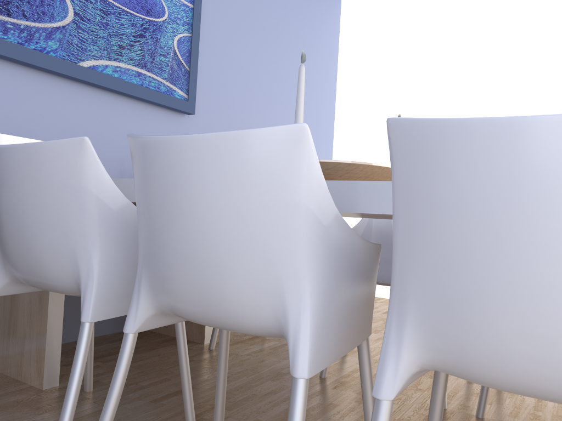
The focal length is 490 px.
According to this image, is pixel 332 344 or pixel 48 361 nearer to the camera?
pixel 332 344

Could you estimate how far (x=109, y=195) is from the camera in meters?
1.16

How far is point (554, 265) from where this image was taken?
22.8 inches

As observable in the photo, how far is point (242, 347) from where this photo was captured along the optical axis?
2.33 m

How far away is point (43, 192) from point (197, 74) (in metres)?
1.92

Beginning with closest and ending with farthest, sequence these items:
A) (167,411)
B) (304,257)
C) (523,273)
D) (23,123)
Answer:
(523,273) < (304,257) < (167,411) < (23,123)

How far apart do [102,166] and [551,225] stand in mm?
940

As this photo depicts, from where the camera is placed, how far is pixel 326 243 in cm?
87

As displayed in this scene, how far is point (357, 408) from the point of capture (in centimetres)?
166

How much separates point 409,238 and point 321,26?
3820mm

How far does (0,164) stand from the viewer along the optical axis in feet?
3.93

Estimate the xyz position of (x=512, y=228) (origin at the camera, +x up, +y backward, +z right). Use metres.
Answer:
(-0.02, -0.60, 0.28)

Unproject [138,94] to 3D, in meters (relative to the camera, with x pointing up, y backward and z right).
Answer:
(0.58, -2.44, -0.71)

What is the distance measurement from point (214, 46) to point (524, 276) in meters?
2.75

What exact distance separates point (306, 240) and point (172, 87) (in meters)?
2.04

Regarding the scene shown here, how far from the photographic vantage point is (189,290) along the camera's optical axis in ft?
3.05

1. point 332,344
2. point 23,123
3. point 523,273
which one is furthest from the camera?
point 23,123

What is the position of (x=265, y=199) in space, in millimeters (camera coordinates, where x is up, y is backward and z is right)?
(18, -826, -26)

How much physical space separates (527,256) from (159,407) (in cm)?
133

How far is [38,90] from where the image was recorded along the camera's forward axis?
2.07m

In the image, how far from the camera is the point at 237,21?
3.20 m

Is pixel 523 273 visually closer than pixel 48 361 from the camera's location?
Yes

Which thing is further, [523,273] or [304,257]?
[304,257]
